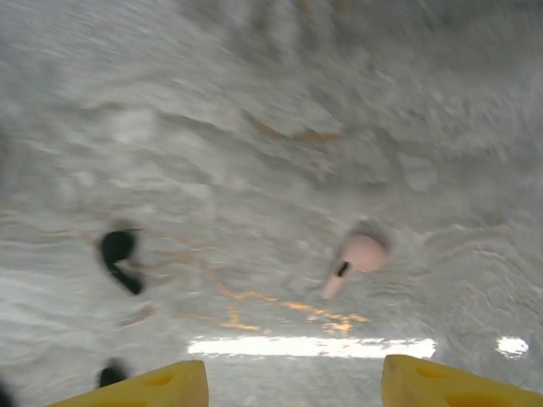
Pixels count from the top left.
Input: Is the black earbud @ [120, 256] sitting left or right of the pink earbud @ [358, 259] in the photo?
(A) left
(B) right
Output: A
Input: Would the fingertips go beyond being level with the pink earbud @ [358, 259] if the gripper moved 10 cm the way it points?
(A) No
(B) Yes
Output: B
